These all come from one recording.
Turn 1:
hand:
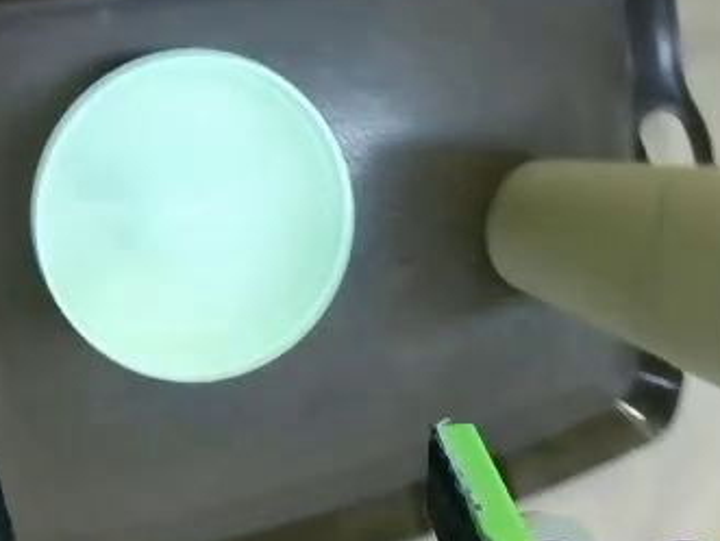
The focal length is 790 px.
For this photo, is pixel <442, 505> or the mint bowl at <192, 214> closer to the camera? pixel <442, 505>
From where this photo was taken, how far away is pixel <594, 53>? 395 mm
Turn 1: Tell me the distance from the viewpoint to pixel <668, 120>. 432 mm
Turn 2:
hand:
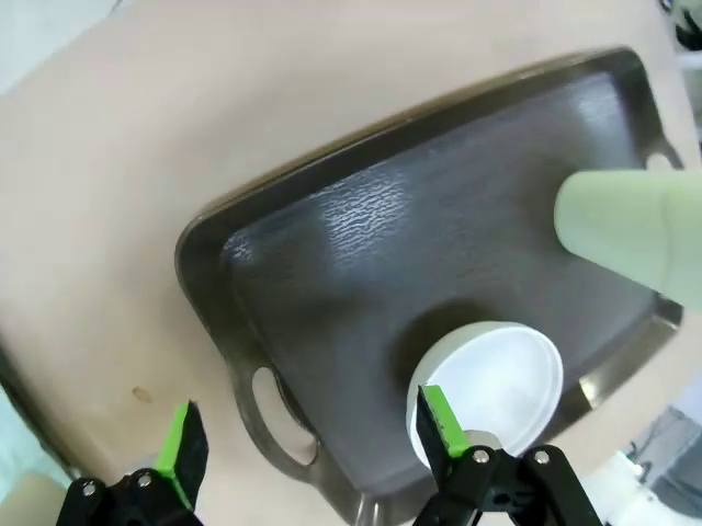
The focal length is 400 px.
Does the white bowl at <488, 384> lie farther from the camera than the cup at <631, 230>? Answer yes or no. yes
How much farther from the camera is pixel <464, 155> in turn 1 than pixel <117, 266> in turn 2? 142 mm
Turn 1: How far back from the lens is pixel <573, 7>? 384 mm
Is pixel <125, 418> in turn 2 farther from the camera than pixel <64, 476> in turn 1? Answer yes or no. no
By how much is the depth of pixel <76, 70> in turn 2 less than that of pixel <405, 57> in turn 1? 156 mm
